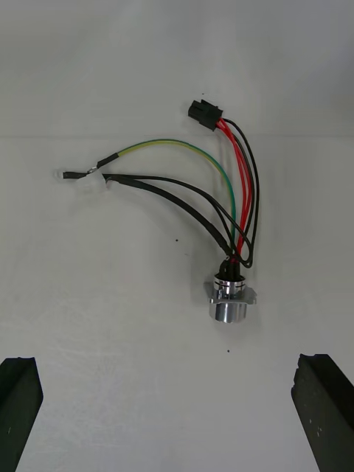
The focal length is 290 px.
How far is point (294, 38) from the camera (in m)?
0.239
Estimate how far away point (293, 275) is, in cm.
21.8
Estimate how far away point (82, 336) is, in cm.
21.4
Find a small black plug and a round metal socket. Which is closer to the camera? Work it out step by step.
Small black plug: pixel (205, 113), depth ≈ 22.3 cm
Round metal socket: pixel (231, 302), depth ≈ 19.4 cm
Comparison: 19.4 < 22.3
Answer: round metal socket
